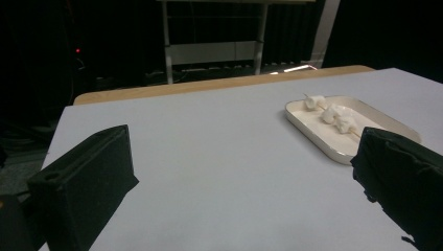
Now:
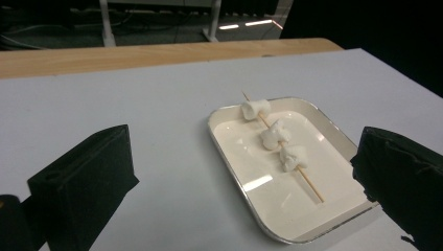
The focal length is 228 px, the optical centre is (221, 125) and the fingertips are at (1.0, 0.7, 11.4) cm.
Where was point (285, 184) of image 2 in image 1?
[343, 140]
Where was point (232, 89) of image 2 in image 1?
[294, 96]
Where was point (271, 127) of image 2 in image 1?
[327, 108]
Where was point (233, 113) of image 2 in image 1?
[300, 105]
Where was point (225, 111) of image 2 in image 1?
[294, 103]
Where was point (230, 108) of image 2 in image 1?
[297, 101]
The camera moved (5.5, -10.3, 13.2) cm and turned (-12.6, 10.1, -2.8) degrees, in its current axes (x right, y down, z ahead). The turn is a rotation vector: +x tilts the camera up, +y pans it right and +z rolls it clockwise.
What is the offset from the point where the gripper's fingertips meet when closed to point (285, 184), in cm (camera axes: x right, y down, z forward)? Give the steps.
In image 1: (343, 140)
Lens distortion: small
With the camera's turn undone = (343, 140) rotated by (12.6, -10.1, 2.8) degrees = (296, 95)
Disparity in y = 95 - 184 = -89 px
Pixels from centre = 95 - 125 = -30 px
Depth = (focal length * move down - pixels from centre * move ahead) / disparity = (228 * (-10.3) - (-30) * 13.2) / (-89) = (-2348.4 - (-396)) / (-89) = -1952.4 / (-89) = 21.9 cm
Right of the camera = (x - centre x) * depth / focal length = (285 - 221) * 21.9 / 228 = 6.1 cm
Down from the camera = (y - centre y) * depth / focal length = (184 - 125) * 21.9 / 228 = 5.7 cm
Offset = (right, down, depth) - fingertips = (6.1, 5.7, 21.9) - (1.0, 0.7, 11.4) = (5.1, 5.0, 10.5) cm
Is that point where the fingertips would close? no
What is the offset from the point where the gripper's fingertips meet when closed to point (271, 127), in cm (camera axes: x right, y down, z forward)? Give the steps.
In image 1: (327, 108)
Lens distortion: small
With the camera's turn undone = (327, 108) rotated by (12.6, -10.1, 2.8) degrees = (286, 63)
Disparity in y = 63 - 127 = -64 px
Pixels from centre = 63 - 125 = -62 px
Depth = (focal length * move down - pixels from centre * move ahead) / disparity = (228 * (-10.3) - (-62) * 13.2) / (-64) = (-2348.4 - (-818.4)) / (-64) = -1530 / (-64) = 23.9 cm
Right of the camera = (x - centre x) * depth / focal length = (271 - 221) * 23.9 / 228 = 5.2 cm
Down from the camera = (y - centre y) * depth / focal length = (127 - 125) * 23.9 / 228 = 0.2 cm
Offset = (right, down, depth) - fingertips = (5.2, 0.2, 23.9) - (1.0, 0.7, 11.4) = (4.2, -0.5, 12.5) cm
Is that point where the fingertips would close? no
